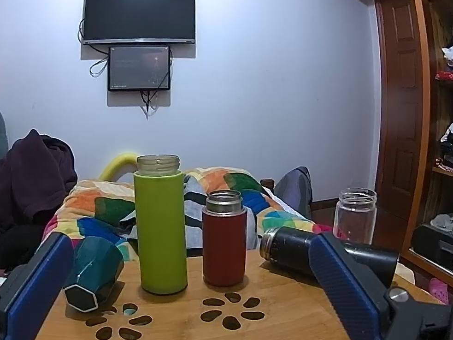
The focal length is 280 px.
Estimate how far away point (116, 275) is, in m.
0.34
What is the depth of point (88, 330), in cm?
26.0
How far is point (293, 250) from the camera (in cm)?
37.0
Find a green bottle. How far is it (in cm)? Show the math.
Pixel: (157, 181)
Opposite edges: (137, 225), (184, 224)
Span in the image = √((184 − 137)² + (225 − 224)²) = 47 px
True span ≈ 6.0 cm
Distance = focal length × true span / span in the image = 280 × 6.0 / 47 = 35.7 cm
